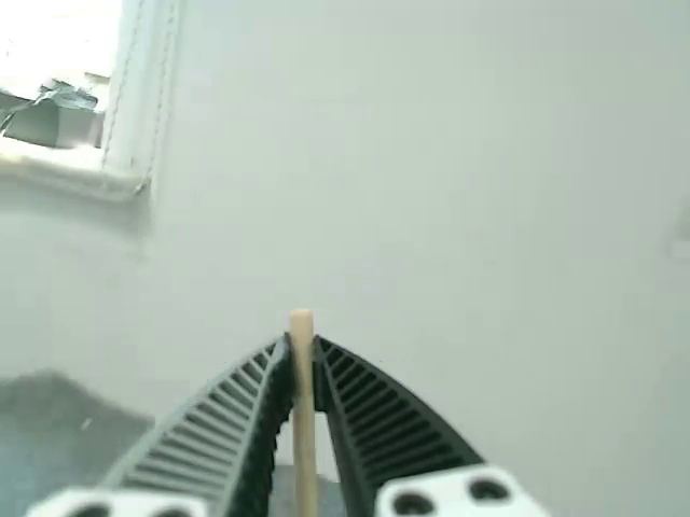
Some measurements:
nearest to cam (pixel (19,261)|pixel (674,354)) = pixel (674,354)
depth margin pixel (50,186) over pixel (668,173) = 199 millimeters
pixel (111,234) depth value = 621 millimeters
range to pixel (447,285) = 511 millimeters
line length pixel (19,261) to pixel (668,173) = 778 millimeters
